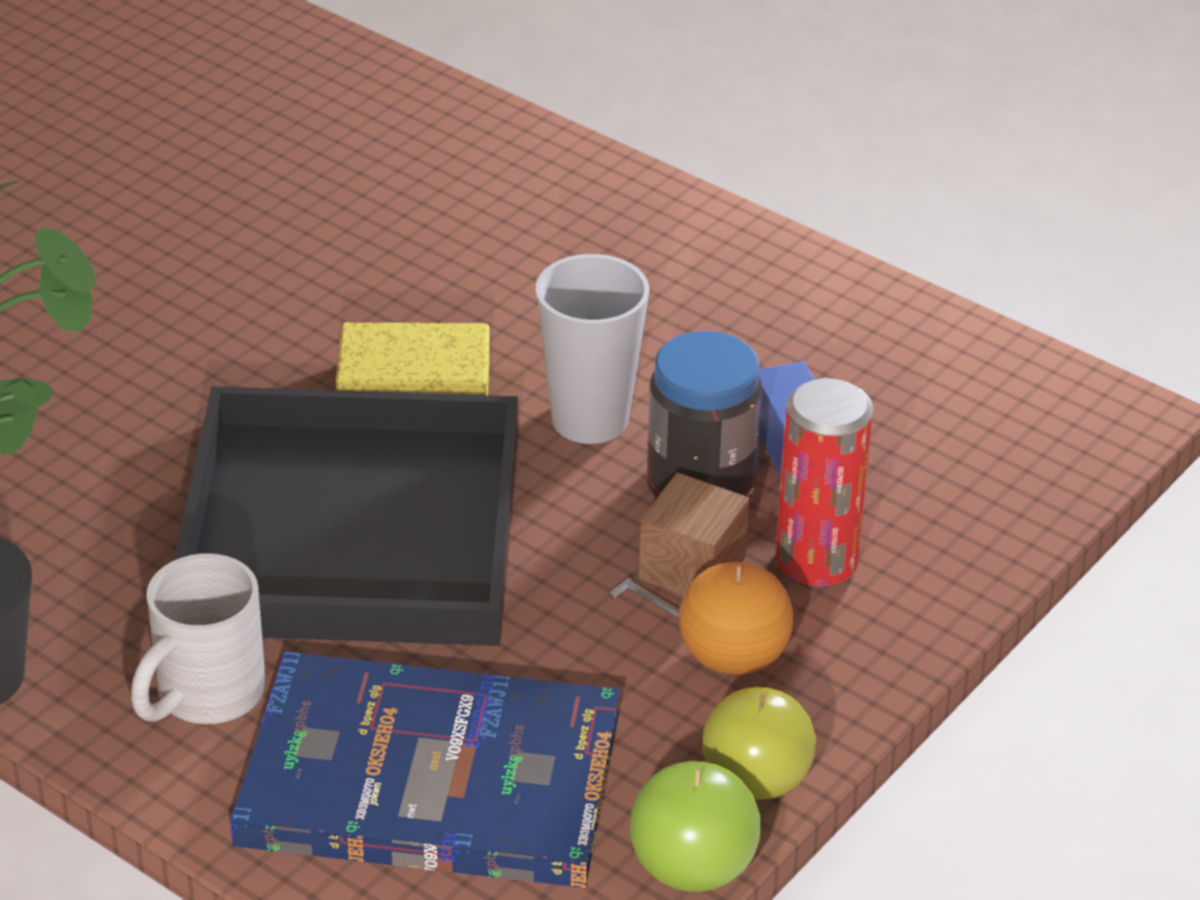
Tell me the distance between the camera and the spot at (795, 893). Give it in centimeters. Leave out the unit. 252
Looking at this photo, what's the depth of the spot at (405, 392) (centimeters)? Leave out the unit. 196
From the tray at (360, 510), how far is the block at (691, 532) (centimeters)? Leave out the unit. 23
Give the depth of the block at (691, 532) relative to the camera. Give it in centimeters. Leave out the unit. 182
The spot at (745, 718) — depth (centimeters)? Leave out the unit. 168
Q: distance between the cup at (591, 342) and the mug at (202, 642) (centimeters)? Leave out the unit. 34
What depth does the camera see the cup at (591, 342) at (centimeters)? Leave out the unit. 189
Camera-to-tray at (360, 510) range (centimeters)? Leave out the unit. 190
